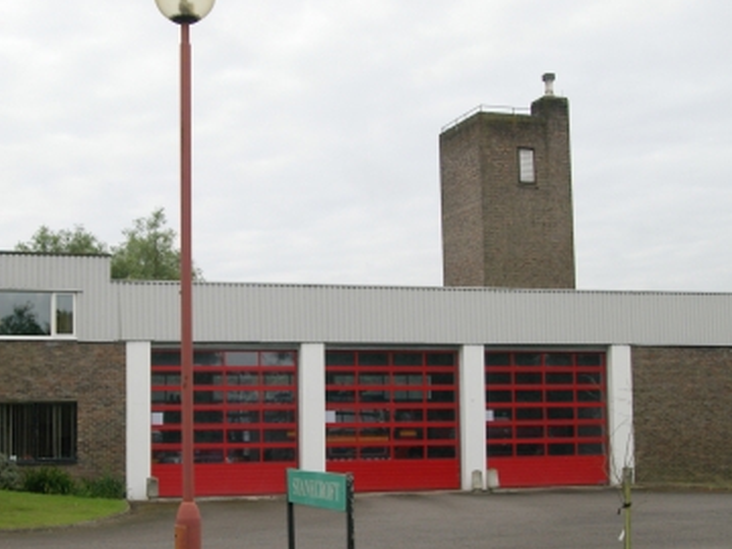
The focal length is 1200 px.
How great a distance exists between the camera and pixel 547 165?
145ft

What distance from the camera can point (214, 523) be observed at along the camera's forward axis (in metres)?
22.9

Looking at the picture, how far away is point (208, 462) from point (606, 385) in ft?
38.3

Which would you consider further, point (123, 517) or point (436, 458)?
point (436, 458)

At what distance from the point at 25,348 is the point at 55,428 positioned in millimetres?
2109

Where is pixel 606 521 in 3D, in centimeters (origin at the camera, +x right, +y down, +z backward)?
(452, 465, -2272)

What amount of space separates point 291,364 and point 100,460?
5.53 meters

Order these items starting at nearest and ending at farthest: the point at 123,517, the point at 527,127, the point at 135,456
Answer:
1. the point at 123,517
2. the point at 135,456
3. the point at 527,127

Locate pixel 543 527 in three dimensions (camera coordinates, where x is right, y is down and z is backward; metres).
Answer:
(3.20, 4.57, -21.70)

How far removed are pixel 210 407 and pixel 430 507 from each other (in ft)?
21.2

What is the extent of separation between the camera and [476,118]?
43.8 m

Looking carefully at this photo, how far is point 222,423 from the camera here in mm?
30051

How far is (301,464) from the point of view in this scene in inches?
1204

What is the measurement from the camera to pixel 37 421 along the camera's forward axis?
94.8 feet

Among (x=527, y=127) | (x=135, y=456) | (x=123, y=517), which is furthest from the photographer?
(x=527, y=127)

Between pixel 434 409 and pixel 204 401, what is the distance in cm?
641

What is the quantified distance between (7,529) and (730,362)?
74.2 feet

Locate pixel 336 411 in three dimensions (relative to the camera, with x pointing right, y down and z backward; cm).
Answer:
(-77, 359, -3121)

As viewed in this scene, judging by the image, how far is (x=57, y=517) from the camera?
72.5 feet

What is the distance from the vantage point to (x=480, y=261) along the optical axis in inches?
1685

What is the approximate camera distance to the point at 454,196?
44990mm

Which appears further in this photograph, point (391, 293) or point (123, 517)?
point (391, 293)

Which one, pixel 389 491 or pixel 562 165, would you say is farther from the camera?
pixel 562 165
